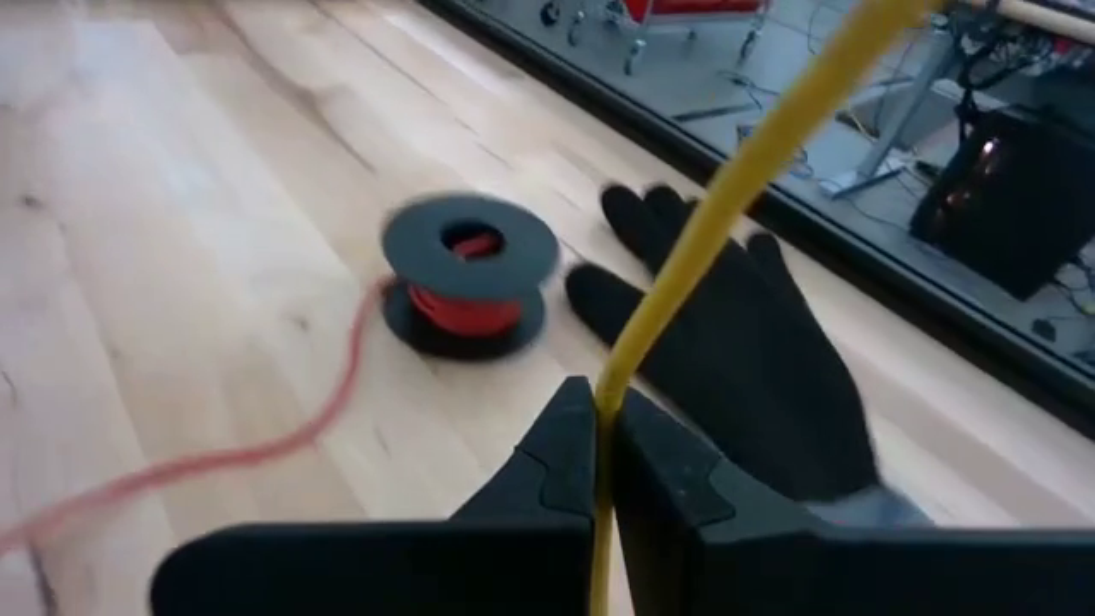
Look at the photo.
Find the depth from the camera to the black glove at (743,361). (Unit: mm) 220 mm
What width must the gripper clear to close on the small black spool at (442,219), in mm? 52 mm
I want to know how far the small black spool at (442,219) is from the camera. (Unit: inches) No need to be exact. 9 in
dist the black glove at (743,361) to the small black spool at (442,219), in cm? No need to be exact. 13 cm
